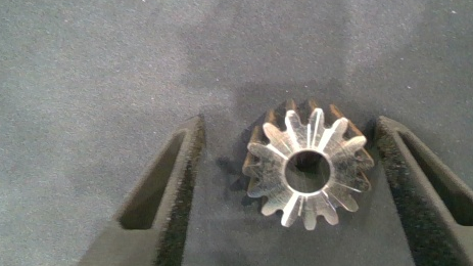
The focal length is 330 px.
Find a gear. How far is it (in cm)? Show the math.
Position in the image: (304, 168)
Edge pixels: (248, 156), (363, 172)
Apparent size = √((363 − 248)² + (172 − 156)²) = 116 px
True size ≈ 3.8 cm
Distance = focal length × true size ÷ apparent size = 330 × 3.8 ÷ 116 = 10.8 cm
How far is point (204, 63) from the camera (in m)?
0.12
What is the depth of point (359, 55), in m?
0.12
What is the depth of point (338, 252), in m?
0.14
